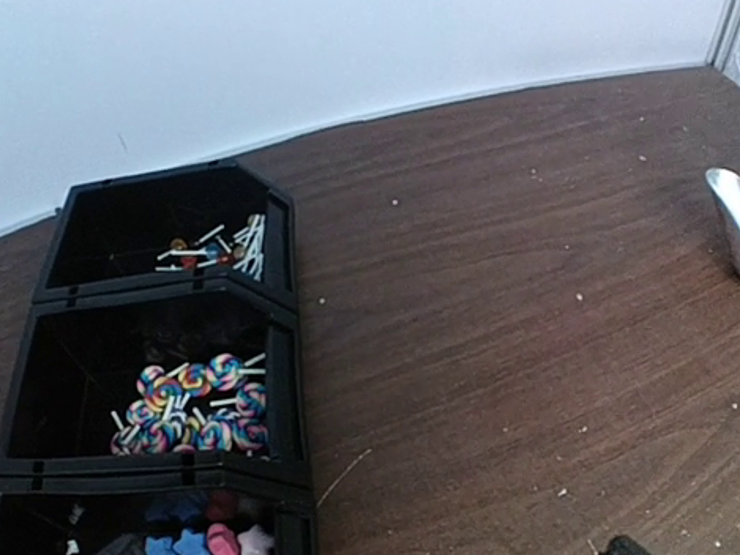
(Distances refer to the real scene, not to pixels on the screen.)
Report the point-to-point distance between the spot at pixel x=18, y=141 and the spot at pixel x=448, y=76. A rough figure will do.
About 47 centimeters
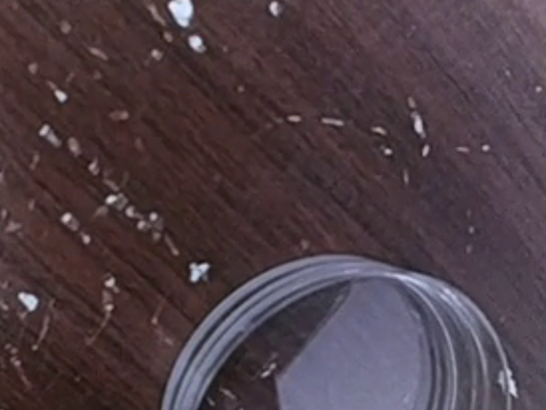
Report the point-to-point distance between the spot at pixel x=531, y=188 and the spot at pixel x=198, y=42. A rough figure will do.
About 8 centimeters
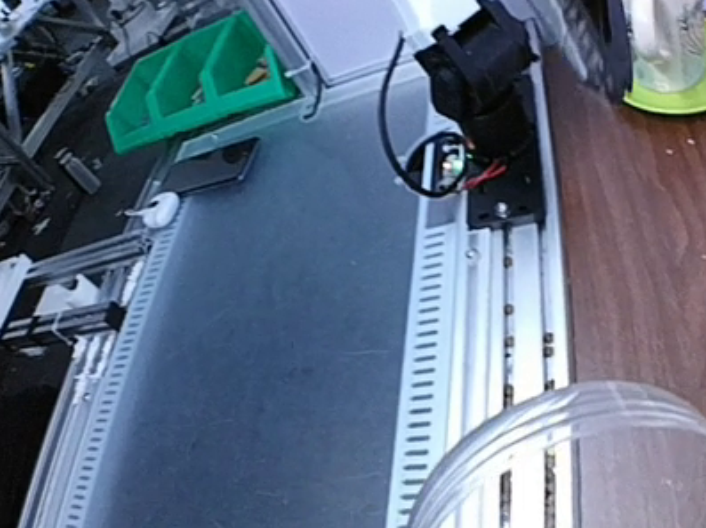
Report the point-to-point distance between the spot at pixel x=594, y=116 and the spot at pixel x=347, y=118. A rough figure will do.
About 30 centimeters
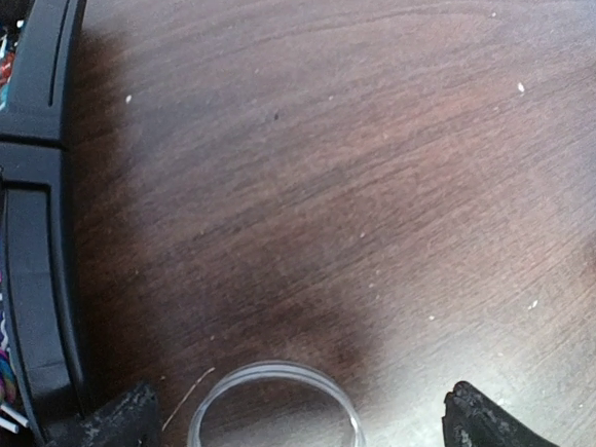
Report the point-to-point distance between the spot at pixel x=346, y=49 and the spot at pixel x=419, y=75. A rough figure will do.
About 4 centimeters
